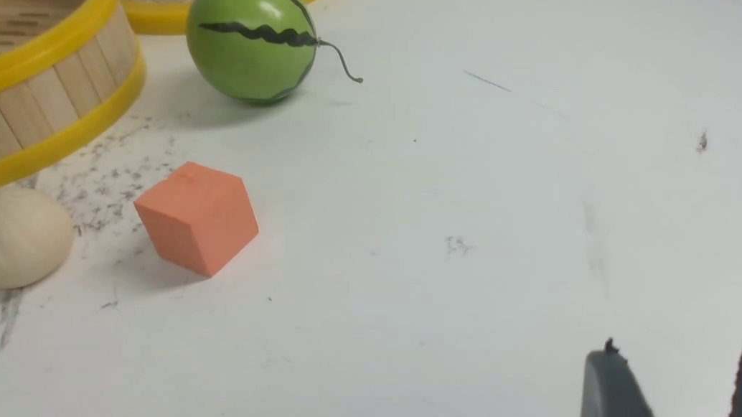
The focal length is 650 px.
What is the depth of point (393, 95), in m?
0.415
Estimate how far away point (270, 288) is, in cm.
30.3
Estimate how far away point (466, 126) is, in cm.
38.4
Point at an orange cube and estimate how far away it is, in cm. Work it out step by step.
Position in the image: (194, 210)
Opposite edges: (156, 250), (244, 185)
Size in pixels = √((244 - 156)² + (250 - 185)²) = 109 px
Physical size ≈ 5.4 cm
Depth = focal length × physical size / size in pixels = 650 × 5.4 / 109 = 32.2 cm
